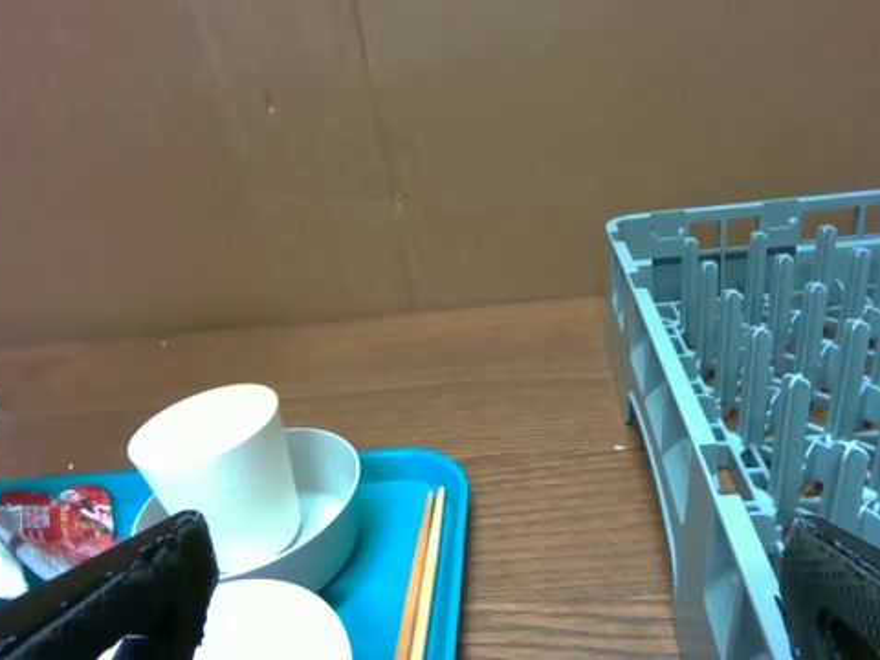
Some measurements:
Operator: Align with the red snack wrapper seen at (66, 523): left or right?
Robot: Left
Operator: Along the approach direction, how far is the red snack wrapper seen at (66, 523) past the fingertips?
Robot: About 0.186 metres
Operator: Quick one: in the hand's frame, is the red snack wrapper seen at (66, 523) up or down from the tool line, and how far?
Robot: Down 0.170 metres
